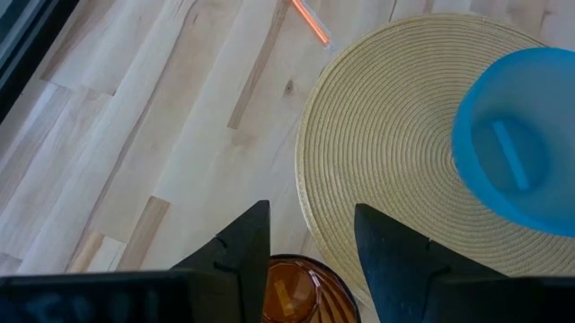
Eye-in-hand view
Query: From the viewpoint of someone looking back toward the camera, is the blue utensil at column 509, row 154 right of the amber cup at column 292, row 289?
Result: no
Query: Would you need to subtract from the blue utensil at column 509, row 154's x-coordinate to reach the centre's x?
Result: yes
